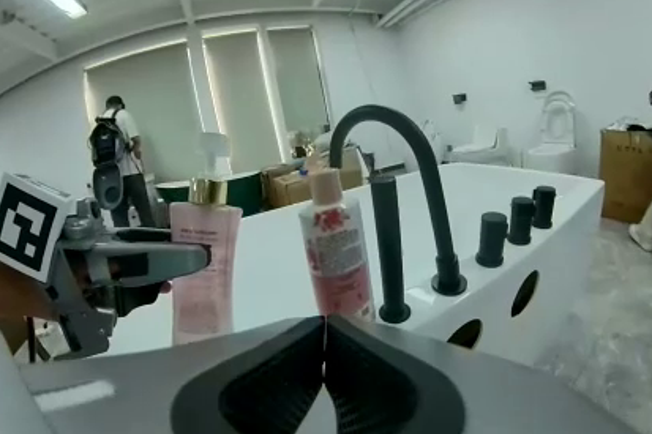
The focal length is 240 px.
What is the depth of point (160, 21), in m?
2.114
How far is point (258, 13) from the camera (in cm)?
273.6
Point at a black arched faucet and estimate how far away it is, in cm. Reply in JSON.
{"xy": [449, 283], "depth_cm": 31.0}
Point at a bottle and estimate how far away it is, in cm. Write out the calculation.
Position in the image: (329, 221)
Opposite edges: (304, 250), (364, 241)
Size in the image = √((364 - 304)² + (250 - 241)²) = 61 px
Actual size ≈ 6.0 cm
Depth = focal length × actual size / size in the image = 240 × 6.0 / 61 = 23.6 cm
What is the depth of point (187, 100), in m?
2.765
